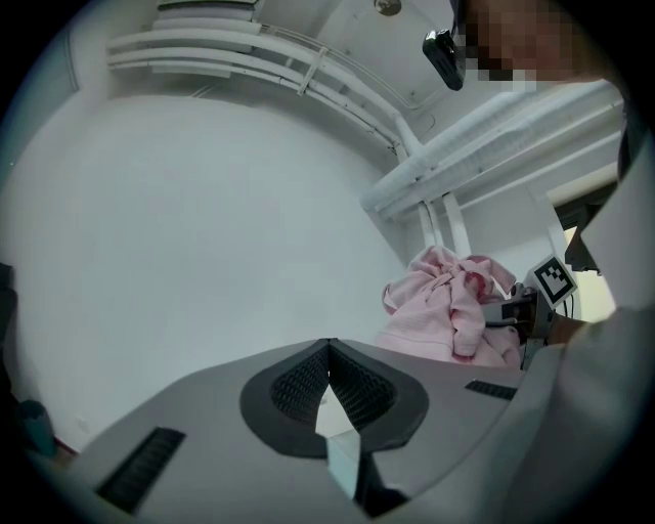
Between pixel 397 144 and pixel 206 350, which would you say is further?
pixel 397 144

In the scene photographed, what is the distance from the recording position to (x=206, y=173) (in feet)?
2.095

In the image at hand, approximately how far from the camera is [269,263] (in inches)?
28.01

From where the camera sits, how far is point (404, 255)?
1314mm

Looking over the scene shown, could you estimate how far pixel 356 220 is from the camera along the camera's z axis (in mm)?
1098

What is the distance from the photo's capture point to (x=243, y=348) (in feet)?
1.819

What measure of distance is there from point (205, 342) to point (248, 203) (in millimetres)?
684

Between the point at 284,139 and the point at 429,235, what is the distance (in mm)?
1280

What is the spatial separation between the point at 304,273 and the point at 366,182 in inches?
41.92

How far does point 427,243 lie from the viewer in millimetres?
981

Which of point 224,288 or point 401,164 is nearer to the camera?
point 224,288

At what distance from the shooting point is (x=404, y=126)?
0.881 metres

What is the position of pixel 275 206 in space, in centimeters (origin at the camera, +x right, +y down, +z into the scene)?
(-29.7, -31.0, 80.4)

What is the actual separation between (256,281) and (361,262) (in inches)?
25.95

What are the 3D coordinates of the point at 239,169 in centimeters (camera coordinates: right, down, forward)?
(-51.7, -53.7, 74.3)

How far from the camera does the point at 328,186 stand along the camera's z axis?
104.4 cm

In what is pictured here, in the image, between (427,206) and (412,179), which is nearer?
(412,179)
